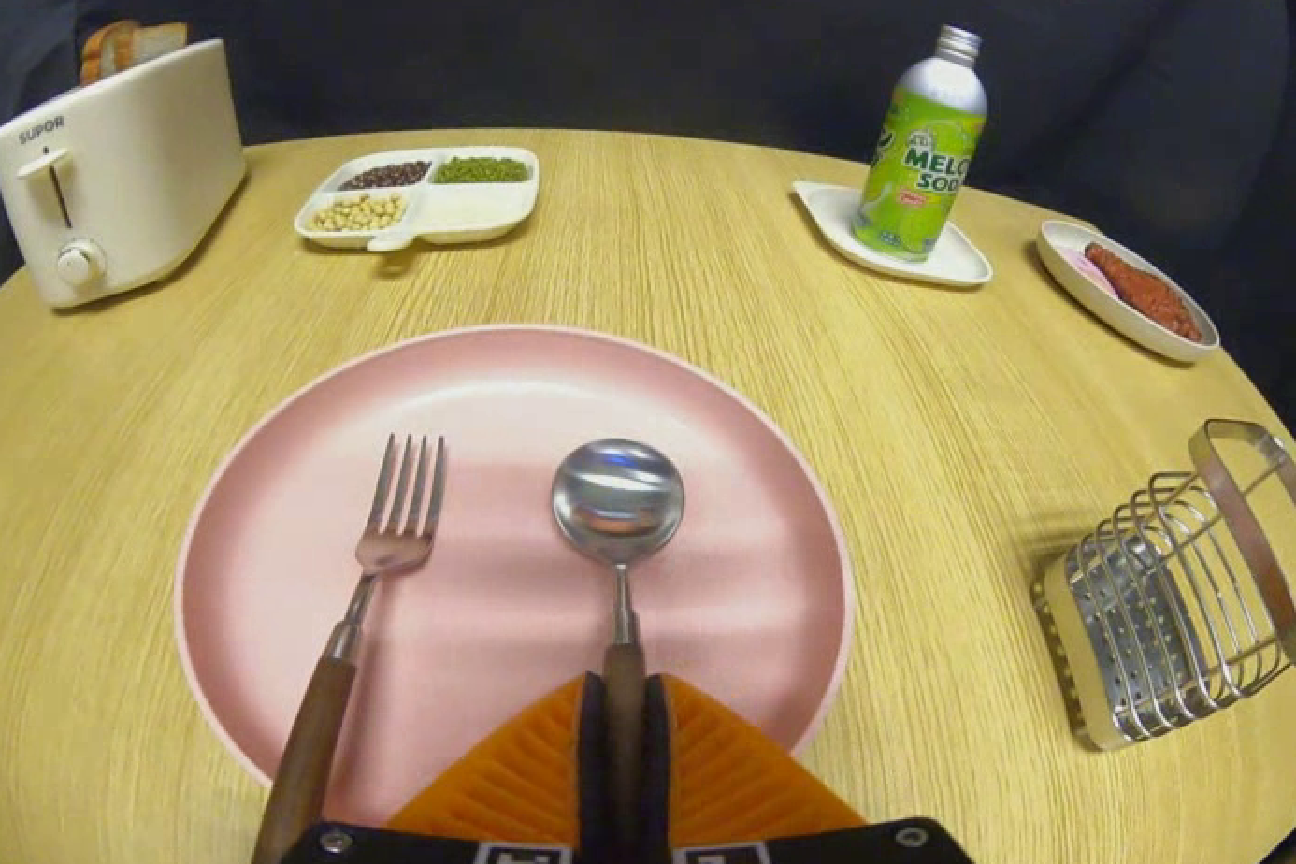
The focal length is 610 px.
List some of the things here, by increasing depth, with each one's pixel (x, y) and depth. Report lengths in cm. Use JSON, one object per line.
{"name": "pink plate", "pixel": [748, 603], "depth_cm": 17.8}
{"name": "green soda bottle", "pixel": [936, 115], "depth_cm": 27.5}
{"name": "white divided plate", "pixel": [434, 214], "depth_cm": 32.9}
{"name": "white divided plate", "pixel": [956, 262], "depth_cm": 37.7}
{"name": "white divided plate", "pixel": [1061, 245], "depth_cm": 41.9}

